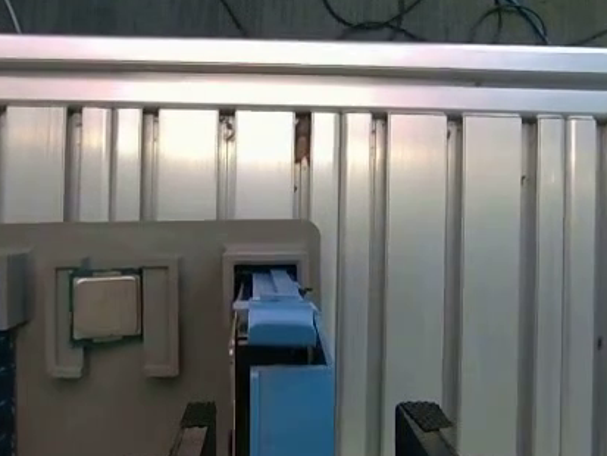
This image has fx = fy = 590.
Along the camera's viewing axis, the surface at (133, 392) is 29.2 centimetres out.
The camera is separated from the surface at (9, 236) by 28.7 centimetres.
The camera depth at the surface at (122, 114) is 29.8 centimetres.
Of the two, the surface at (30, 119) and the surface at (237, 390), the one nearest the camera is the surface at (237, 390).
The distance between the lens and the surface at (566, 342) is 31.8 centimetres.
The surface at (538, 131) lies at roughly 31.3 centimetres from the camera.
